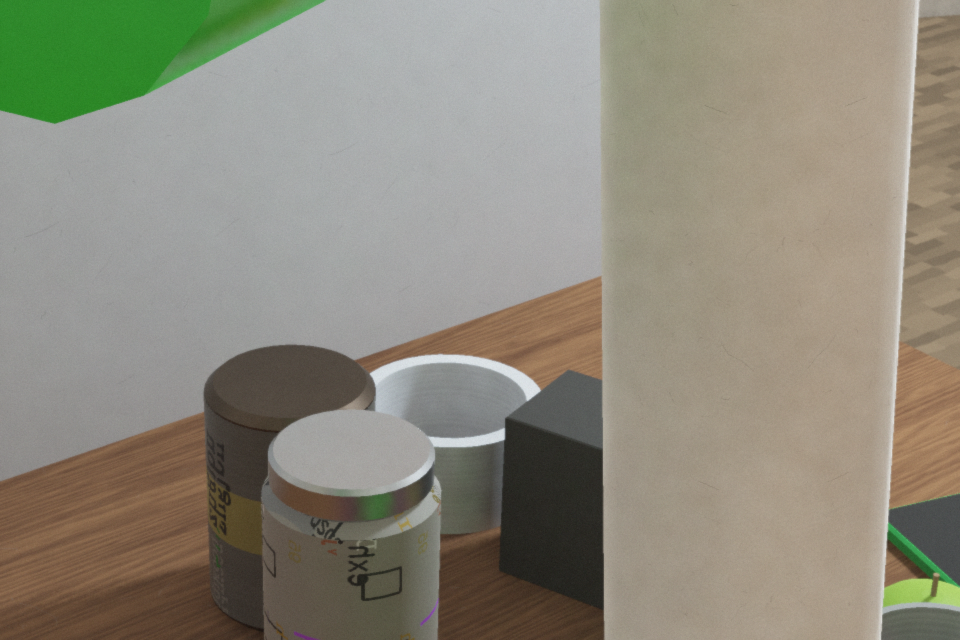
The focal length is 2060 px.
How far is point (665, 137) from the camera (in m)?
0.52
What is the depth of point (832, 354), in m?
0.54
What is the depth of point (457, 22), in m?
1.10
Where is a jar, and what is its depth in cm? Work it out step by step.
Position in the image: (351, 530)
Edges: (262, 525), (439, 525)
Apparent span = 439 - 262 = 177 px
Real span ≈ 7.0 cm
Distance = focal length × real span / apparent span = 2060 × 7.0 / 177 = 81.5 cm
